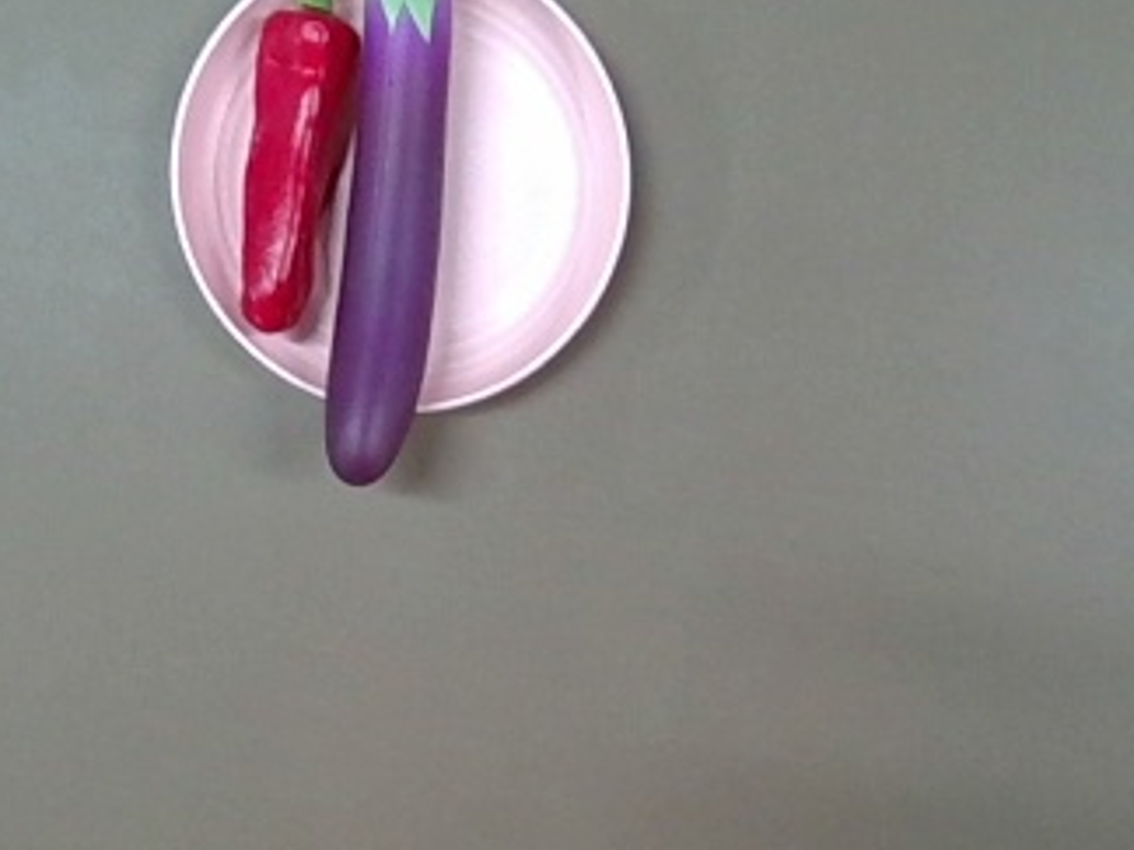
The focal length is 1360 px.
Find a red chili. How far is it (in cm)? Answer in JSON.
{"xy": [309, 50], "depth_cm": 55.1}
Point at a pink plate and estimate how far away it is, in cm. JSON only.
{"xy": [537, 120], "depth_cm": 59.6}
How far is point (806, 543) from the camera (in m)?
0.636
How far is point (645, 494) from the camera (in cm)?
63.3
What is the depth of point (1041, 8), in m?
0.597
